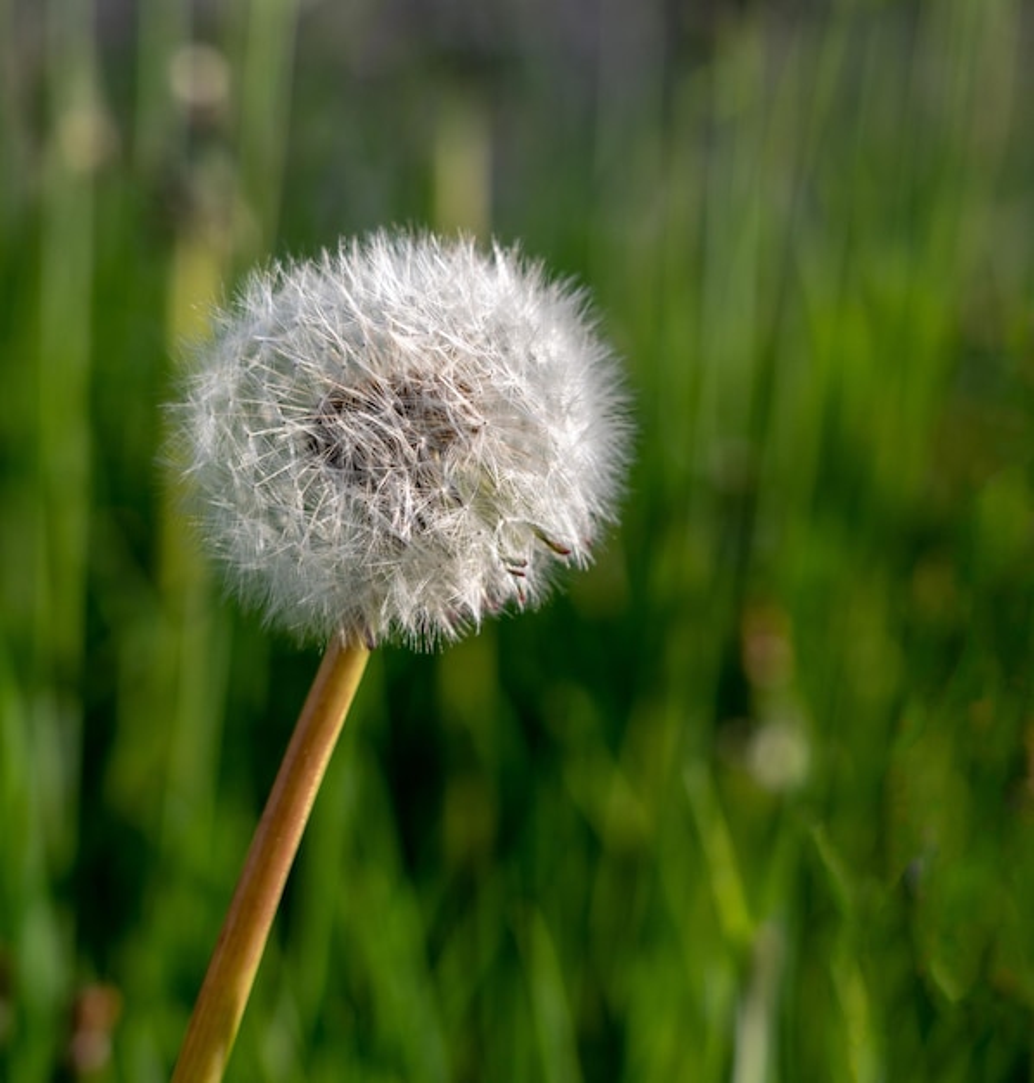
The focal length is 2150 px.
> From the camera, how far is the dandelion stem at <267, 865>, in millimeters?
192 mm.
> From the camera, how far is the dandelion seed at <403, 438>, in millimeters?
213 mm.
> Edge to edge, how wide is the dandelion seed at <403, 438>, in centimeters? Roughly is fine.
4 cm.
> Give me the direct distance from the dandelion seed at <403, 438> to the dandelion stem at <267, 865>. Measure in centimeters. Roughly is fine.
5 cm.
